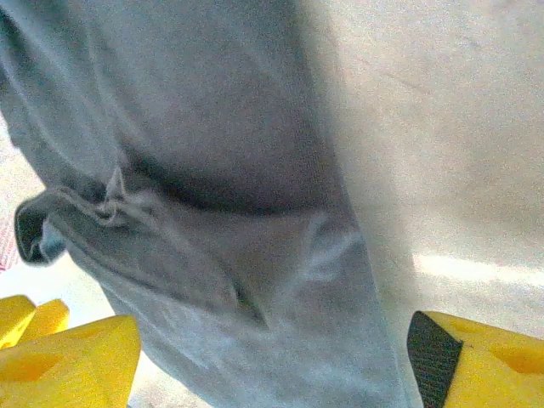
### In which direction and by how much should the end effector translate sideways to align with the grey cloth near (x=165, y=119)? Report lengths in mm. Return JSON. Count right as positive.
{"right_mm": -46}

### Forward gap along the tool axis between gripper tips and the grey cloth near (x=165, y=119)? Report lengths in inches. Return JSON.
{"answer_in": 3.0}

